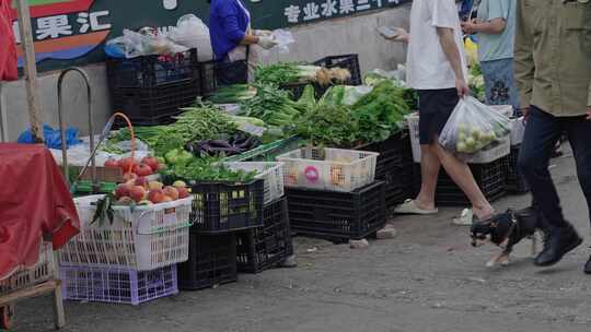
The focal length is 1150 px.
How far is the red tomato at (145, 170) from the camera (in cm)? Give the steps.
Endpoints: (135, 170), (153, 170)
Actual span ≈ 12.7 cm
Span in pixels = 153 − 135 = 18 px
Distance from the camera = focal length × actual span ÷ span in pixels = 1150 × 12.7 ÷ 18 = 811.4 cm
